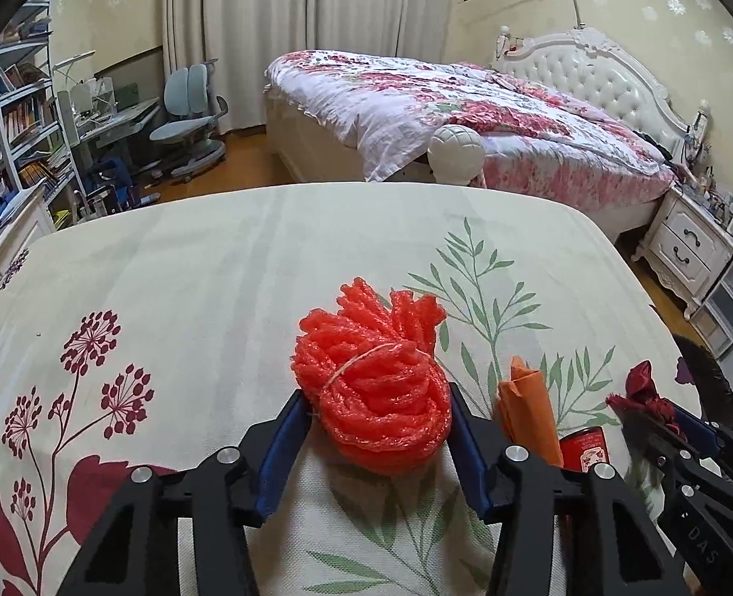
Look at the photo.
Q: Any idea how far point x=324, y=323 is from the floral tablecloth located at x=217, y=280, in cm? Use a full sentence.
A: The actual distance between point x=324, y=323 and the floral tablecloth located at x=217, y=280 is close to 10.4 cm.
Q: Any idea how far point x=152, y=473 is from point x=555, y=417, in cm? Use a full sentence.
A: The actual distance between point x=152, y=473 and point x=555, y=417 is close to 16.5 cm.
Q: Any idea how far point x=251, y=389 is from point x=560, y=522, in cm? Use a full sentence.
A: The actual distance between point x=251, y=389 and point x=560, y=522 is close to 15.3 cm.
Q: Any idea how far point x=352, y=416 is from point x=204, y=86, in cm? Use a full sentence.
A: The actual distance between point x=352, y=416 and point x=204, y=86 is close to 236.2 cm.
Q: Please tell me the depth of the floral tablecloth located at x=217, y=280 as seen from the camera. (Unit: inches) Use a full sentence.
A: Measured from the camera, the floral tablecloth located at x=217, y=280 is 7.1 in away.
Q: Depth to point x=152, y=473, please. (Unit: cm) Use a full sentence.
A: Point x=152, y=473 is at a depth of 6.0 cm.
